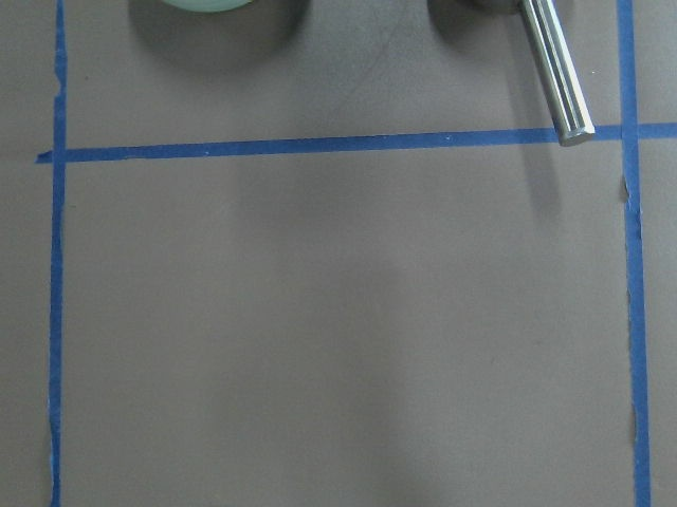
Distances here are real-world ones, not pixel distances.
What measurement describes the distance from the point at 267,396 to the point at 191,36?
0.264 metres

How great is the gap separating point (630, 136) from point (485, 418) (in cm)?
21.1

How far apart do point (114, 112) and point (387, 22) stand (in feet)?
0.681

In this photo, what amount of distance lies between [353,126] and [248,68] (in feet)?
0.288

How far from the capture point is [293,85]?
0.346 m

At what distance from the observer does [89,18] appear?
0.364 meters

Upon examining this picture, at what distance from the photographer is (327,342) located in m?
0.337

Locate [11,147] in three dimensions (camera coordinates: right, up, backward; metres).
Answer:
(-0.247, 0.079, -0.366)

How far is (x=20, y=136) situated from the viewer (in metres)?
0.366

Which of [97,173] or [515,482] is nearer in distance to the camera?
[515,482]

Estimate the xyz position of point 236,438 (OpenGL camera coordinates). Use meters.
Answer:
(-0.072, -0.131, -0.341)

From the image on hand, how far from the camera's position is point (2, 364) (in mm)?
361

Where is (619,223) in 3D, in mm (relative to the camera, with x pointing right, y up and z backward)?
(184, 19, -321)

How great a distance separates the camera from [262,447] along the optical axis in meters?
0.339

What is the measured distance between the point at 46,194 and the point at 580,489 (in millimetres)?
425

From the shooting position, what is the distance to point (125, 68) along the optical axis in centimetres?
35.9

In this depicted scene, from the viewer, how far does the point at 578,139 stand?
27.5cm

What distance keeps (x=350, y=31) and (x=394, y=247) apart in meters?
0.156

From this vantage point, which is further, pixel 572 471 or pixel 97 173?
pixel 97 173

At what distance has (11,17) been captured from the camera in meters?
0.370

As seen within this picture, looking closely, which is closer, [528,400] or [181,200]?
[528,400]
